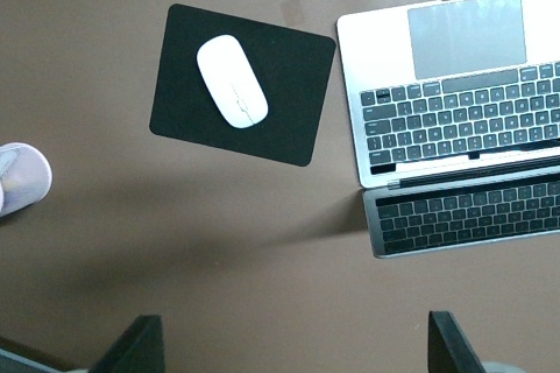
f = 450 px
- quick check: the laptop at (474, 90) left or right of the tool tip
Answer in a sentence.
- To line up with the laptop at (474, 90), the gripper must shift right.
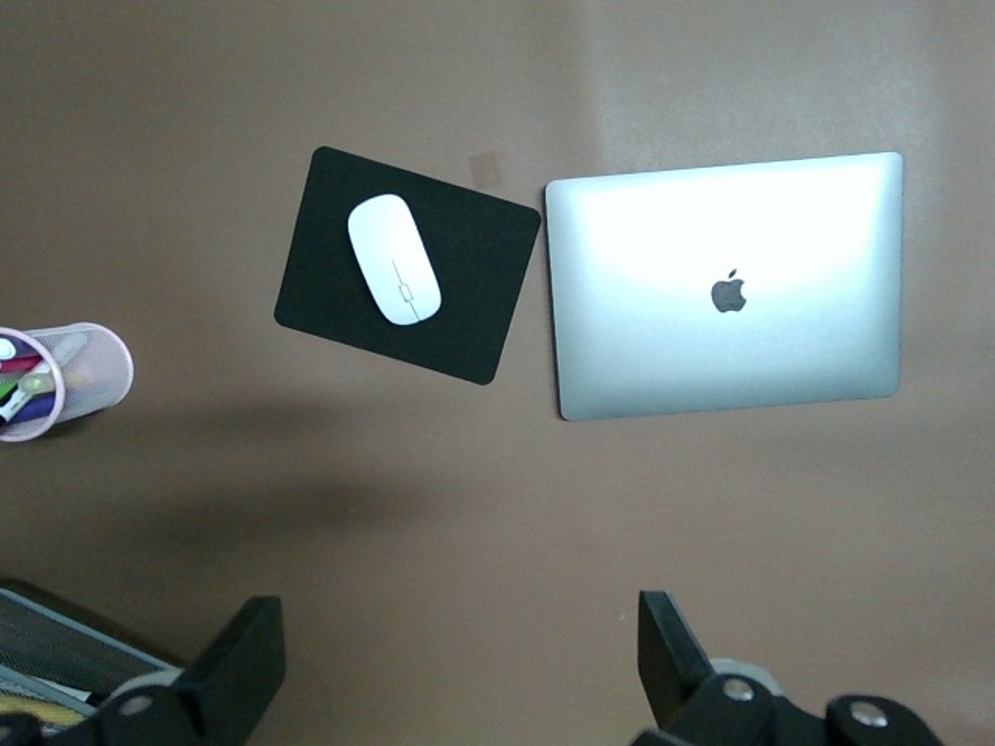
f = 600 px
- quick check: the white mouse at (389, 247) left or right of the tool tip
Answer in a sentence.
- To line up with the white mouse at (389, 247), the gripper must shift left.
